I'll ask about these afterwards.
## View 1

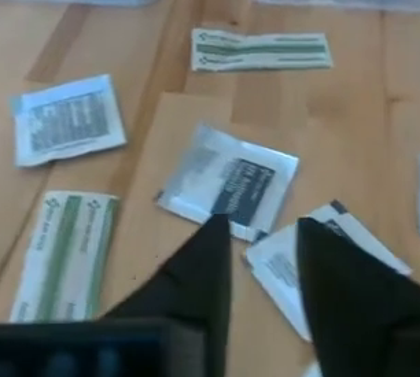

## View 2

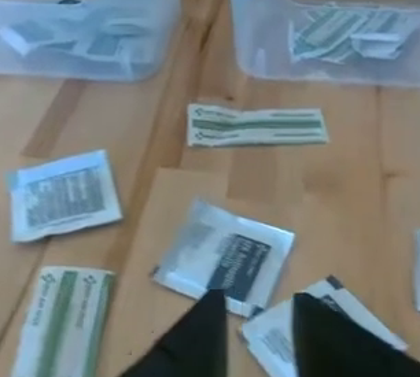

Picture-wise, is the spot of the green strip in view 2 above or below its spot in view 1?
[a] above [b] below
b
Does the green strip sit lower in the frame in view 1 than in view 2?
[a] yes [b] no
b
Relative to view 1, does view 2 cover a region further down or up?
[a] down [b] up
b
